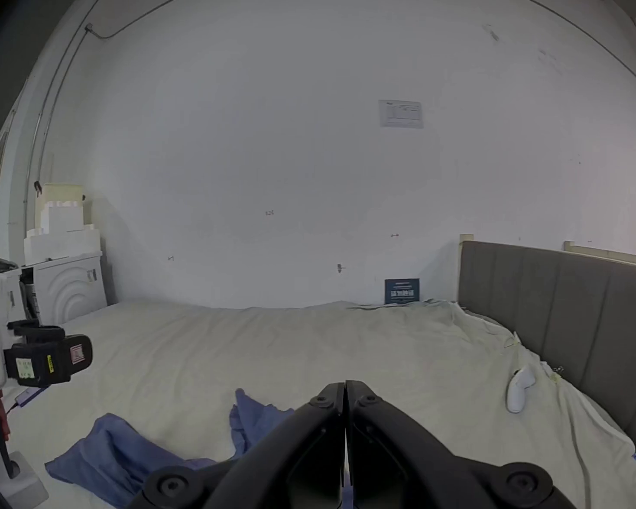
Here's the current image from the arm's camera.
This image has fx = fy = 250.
- Using depth, how far is the surface at (417, 289) from the surface at (322, 141), in cm?
- around 87.7 centimeters
- Does the surface at (417, 289) appear closer to the camera than the surface at (158, 268) in this picture? (Y/N)
- Y
- Give me the direct distance from the surface at (225, 212) to the surface at (158, 268). (Unit: cm)
- around 57.9 centimeters
- the depth at the surface at (322, 141), in cm?
- around 114.8 centimeters
- Can you tell how far the surface at (514, 152) is from the camera, in cm?
- around 100.4 centimeters
- What is the distance between the camera and the surface at (225, 212), in cm?
- around 123.9 centimeters
- how far is the surface at (402, 235) from the surface at (514, 152) in real life
(Unit: cm)
- around 85.0 centimeters
